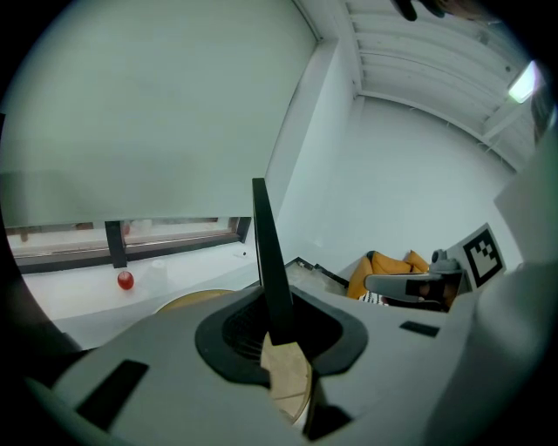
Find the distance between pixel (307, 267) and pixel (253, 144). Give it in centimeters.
roughly 168.5 cm

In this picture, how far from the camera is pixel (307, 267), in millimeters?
Around 1839 mm.

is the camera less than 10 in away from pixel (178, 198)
No.

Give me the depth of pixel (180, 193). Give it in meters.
Looks like 0.534 m.

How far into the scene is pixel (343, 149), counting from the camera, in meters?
About 1.515 m from the camera.

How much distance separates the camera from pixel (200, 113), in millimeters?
Pixel (200, 113) sits about 435 mm away.

